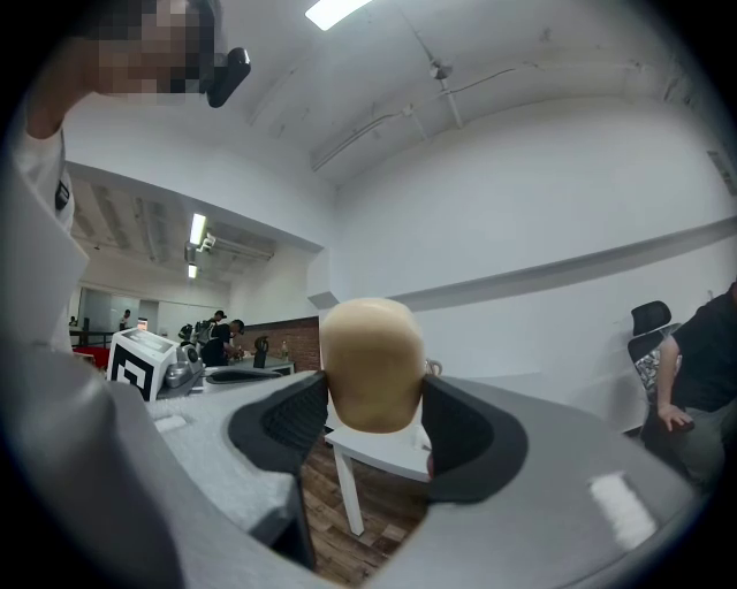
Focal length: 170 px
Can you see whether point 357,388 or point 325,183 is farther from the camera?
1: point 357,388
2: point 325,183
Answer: 2
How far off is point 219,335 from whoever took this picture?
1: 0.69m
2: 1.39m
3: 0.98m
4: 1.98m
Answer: 4
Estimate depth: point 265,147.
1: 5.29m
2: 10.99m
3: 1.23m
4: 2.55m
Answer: 3
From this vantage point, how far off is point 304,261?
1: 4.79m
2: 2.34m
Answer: 2
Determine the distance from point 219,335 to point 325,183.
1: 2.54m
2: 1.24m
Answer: 1
